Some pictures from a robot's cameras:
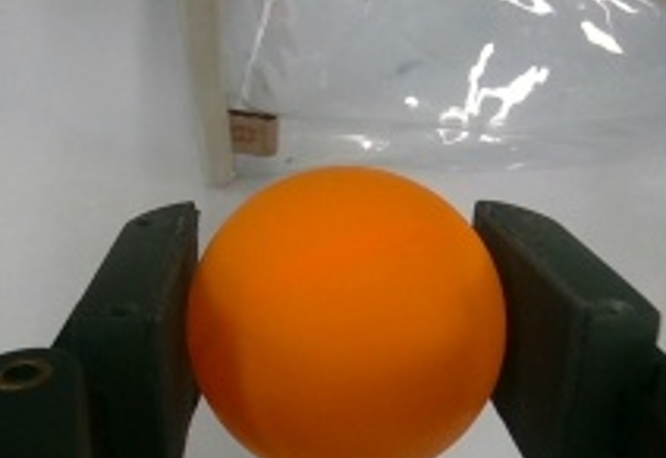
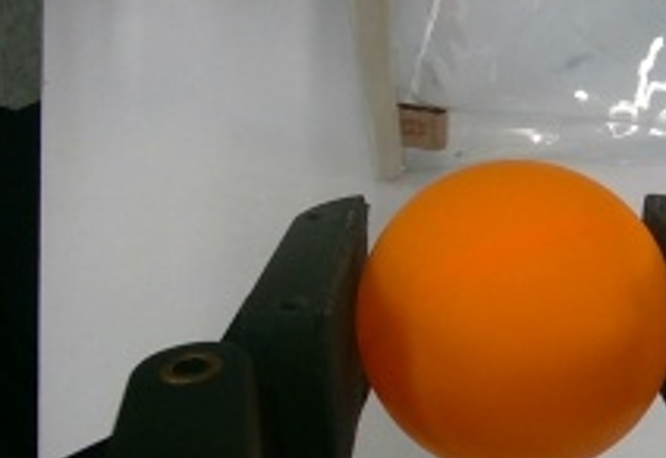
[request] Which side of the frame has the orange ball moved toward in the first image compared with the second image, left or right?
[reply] left
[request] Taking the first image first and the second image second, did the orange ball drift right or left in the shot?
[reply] right
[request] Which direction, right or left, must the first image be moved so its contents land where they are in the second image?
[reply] right
